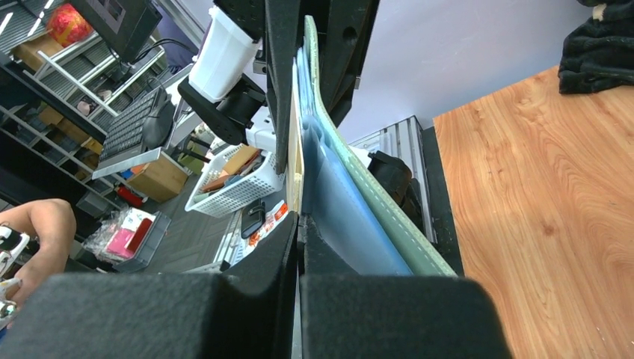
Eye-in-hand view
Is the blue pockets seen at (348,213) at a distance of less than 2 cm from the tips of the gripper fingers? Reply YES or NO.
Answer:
NO.
